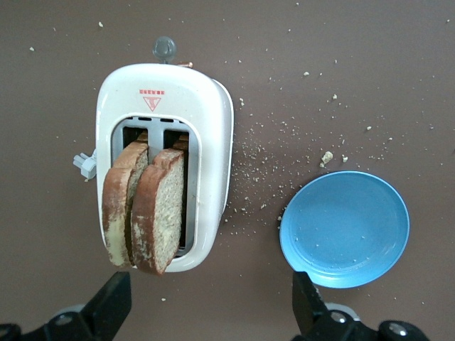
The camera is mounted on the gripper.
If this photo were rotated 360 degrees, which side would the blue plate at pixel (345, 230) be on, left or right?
Right
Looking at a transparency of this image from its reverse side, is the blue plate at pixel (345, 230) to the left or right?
Left
